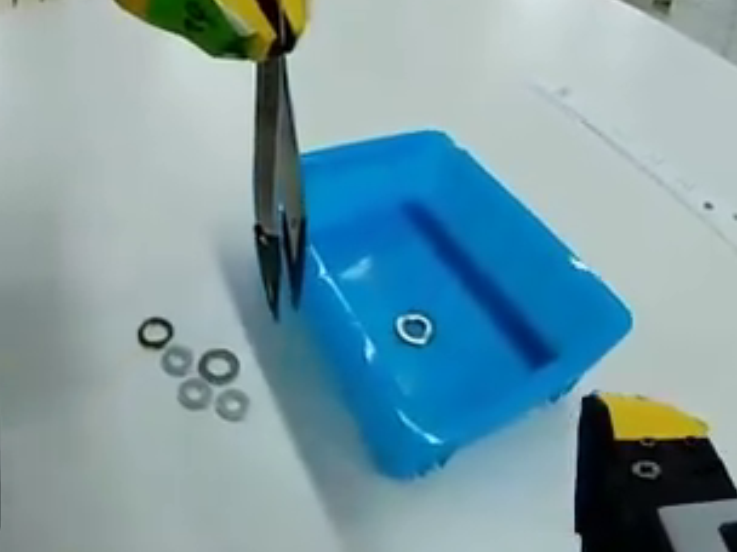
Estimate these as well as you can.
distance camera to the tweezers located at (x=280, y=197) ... 14.0 cm.
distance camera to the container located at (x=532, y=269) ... 25.7 cm.
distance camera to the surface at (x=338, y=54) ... 48.7 cm.
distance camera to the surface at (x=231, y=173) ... 32.9 cm.
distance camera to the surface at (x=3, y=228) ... 25.9 cm.
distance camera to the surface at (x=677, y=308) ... 29.3 cm.
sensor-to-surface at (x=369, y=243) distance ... 29.8 cm.
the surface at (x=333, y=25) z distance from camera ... 54.6 cm.
